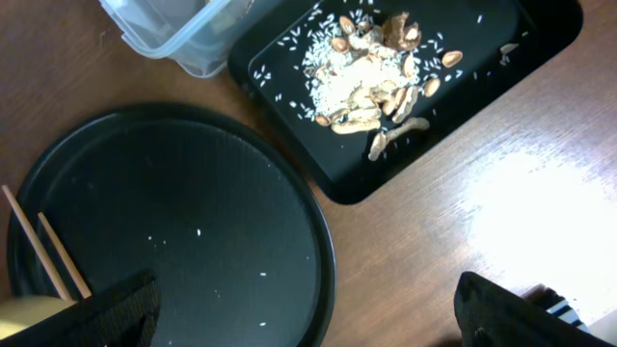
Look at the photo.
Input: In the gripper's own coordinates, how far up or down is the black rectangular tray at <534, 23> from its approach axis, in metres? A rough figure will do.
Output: Move 0.08 m up.
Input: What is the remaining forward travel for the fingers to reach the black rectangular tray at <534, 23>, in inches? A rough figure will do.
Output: 10 in forward.
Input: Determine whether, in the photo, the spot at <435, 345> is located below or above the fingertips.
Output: In the photo, the spot at <435, 345> is below the fingertips.
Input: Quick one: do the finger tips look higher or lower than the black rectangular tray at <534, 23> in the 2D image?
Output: In the 2D image, the finger tips appear lower than the black rectangular tray at <534, 23>.
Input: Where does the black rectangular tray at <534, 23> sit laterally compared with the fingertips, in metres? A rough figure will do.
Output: That's 0.22 m right.
